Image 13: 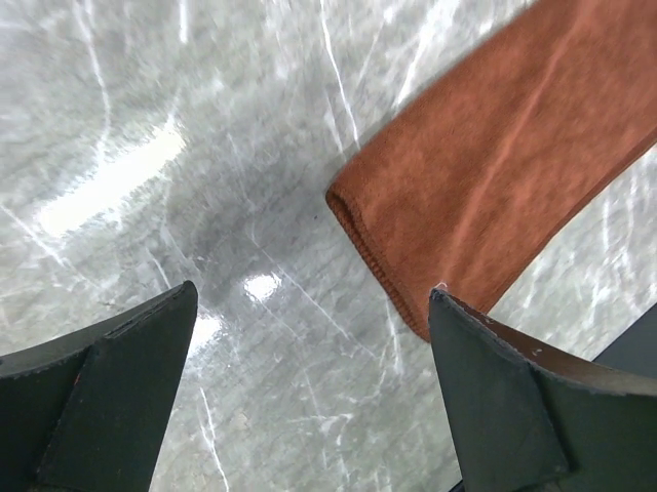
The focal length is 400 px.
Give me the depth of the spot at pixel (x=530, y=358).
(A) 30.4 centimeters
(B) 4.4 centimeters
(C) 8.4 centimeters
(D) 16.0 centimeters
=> (C) 8.4 centimeters
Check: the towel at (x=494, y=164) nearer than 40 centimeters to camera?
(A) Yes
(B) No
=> (A) Yes
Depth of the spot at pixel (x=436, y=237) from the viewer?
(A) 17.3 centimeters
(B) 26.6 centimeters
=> (B) 26.6 centimeters
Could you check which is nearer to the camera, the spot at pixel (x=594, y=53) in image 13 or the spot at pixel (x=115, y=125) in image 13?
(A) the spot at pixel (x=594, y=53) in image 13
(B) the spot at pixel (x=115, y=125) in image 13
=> (B) the spot at pixel (x=115, y=125) in image 13
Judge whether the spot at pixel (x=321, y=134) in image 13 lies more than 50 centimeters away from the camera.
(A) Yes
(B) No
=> (B) No
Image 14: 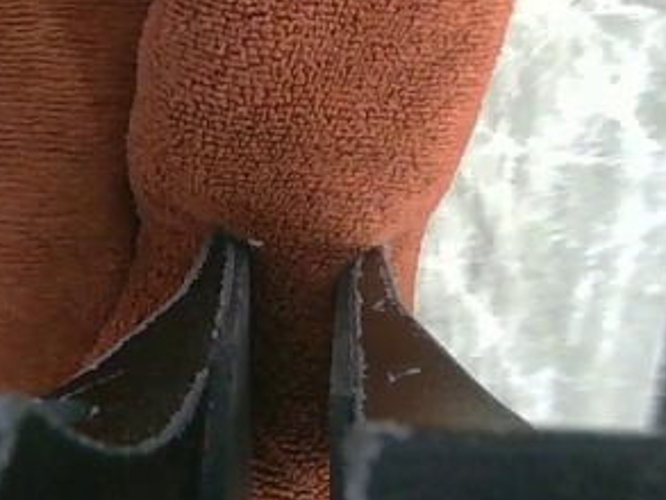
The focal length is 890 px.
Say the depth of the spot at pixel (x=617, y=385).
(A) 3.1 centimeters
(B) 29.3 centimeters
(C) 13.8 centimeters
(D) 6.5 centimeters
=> (B) 29.3 centimeters
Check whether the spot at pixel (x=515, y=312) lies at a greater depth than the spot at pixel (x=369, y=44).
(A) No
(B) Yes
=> (B) Yes
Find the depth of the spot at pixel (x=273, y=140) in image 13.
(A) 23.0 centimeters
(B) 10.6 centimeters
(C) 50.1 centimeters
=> (A) 23.0 centimeters
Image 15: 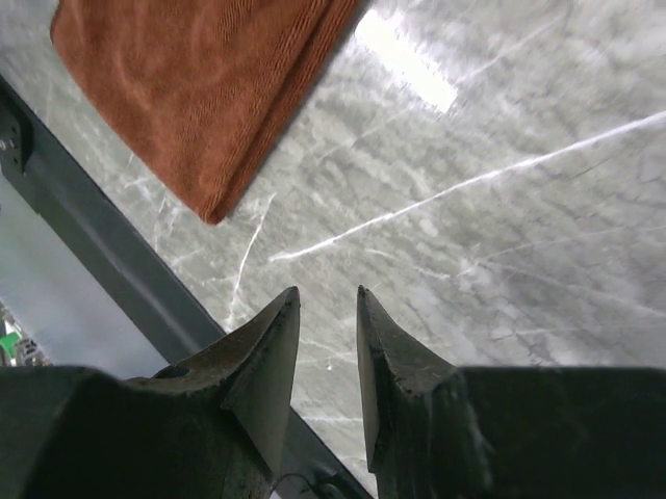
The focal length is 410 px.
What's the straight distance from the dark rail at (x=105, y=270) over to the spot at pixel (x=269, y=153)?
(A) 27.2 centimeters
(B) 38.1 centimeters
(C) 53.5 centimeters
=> (A) 27.2 centimeters
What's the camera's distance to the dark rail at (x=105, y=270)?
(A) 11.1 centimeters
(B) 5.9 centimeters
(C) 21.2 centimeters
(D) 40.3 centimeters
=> (D) 40.3 centimeters
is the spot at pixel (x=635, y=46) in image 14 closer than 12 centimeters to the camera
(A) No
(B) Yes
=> (A) No
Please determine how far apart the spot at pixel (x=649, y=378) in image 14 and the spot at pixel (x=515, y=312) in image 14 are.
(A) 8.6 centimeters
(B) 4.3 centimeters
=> (A) 8.6 centimeters
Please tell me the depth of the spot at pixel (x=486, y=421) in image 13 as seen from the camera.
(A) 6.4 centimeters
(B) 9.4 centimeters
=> (B) 9.4 centimeters
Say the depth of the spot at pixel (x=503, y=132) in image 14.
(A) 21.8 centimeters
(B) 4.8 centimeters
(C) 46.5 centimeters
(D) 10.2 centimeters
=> (A) 21.8 centimeters
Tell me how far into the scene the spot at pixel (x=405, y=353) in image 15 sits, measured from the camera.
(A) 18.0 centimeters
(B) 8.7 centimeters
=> (B) 8.7 centimeters
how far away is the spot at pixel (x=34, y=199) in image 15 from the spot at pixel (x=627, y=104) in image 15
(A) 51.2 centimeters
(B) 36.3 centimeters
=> (A) 51.2 centimeters
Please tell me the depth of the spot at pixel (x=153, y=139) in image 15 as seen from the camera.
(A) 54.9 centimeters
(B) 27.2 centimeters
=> (B) 27.2 centimeters
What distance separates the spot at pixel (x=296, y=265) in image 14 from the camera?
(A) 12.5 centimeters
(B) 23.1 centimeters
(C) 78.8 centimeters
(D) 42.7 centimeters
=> (A) 12.5 centimeters
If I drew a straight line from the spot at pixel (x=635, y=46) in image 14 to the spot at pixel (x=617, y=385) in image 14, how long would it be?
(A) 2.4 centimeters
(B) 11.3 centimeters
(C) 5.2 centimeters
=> (B) 11.3 centimeters
